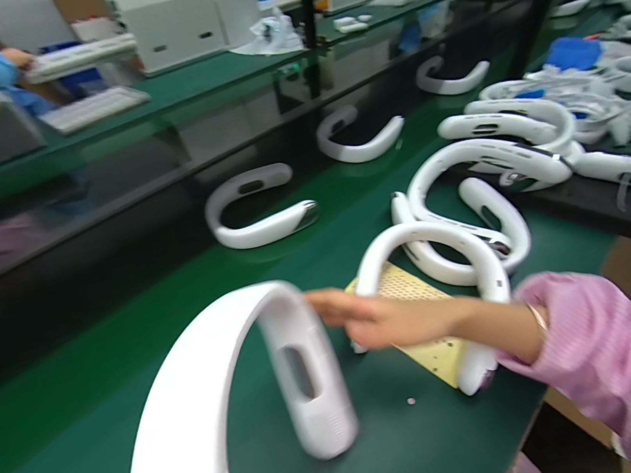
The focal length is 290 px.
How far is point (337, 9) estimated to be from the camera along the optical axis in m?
1.790

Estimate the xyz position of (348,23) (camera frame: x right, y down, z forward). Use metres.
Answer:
(0.170, -1.106, 1.494)

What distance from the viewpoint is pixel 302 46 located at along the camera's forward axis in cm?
136.2

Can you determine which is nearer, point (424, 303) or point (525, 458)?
point (424, 303)

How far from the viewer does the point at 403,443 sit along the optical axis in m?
0.316

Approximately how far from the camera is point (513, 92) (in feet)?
2.428

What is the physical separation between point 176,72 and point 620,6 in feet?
5.848

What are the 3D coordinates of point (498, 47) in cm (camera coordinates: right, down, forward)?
(59.2, -61.5, 93.4)

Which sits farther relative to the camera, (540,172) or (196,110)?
(196,110)

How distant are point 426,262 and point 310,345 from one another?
0.858 ft

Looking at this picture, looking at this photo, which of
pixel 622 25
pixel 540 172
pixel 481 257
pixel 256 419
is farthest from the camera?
pixel 622 25

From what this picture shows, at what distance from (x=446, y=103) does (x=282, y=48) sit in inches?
33.39

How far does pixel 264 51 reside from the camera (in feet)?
4.559

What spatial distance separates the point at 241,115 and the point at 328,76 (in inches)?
33.32

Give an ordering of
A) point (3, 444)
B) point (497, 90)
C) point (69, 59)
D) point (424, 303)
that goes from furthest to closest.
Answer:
point (69, 59)
point (497, 90)
point (3, 444)
point (424, 303)

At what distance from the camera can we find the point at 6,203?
0.914 metres

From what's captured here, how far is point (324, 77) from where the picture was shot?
85.02 inches

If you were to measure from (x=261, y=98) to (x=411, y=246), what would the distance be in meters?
1.554

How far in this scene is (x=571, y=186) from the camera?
0.518 meters

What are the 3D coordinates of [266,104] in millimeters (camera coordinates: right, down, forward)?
(-292, -793, 1725)

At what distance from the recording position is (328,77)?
7.009 feet

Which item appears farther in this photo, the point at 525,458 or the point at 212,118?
the point at 212,118

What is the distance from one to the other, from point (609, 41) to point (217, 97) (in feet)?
5.467
